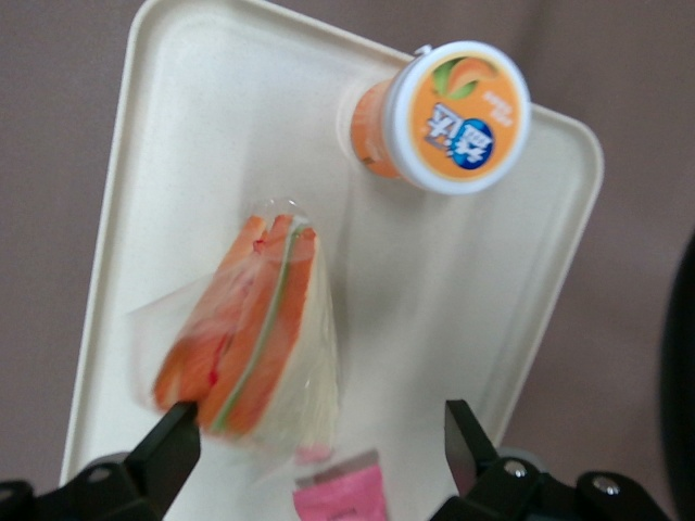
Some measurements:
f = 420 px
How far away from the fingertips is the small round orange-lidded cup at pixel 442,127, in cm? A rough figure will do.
roughly 11cm

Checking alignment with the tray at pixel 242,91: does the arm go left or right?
left

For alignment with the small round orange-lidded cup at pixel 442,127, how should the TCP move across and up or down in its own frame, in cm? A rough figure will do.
right by 4cm, up by 10cm

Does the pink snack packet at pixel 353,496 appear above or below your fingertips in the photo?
below

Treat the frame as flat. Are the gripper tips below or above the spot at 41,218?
below

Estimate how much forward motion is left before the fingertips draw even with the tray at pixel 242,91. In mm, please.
roughly 70mm

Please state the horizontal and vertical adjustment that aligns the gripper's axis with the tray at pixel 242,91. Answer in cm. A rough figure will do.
left by 5cm, up by 13cm

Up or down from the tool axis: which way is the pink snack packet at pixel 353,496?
down

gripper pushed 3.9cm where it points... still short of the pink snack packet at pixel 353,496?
yep

